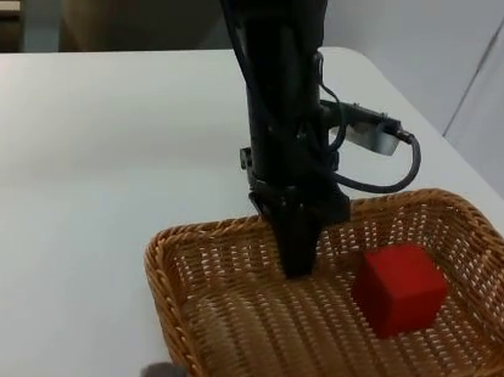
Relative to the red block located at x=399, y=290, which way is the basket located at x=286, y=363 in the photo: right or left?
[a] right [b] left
[b] left
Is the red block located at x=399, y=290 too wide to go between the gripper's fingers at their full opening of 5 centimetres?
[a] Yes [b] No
[a] Yes
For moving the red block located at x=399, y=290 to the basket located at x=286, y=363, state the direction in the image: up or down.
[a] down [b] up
[a] down
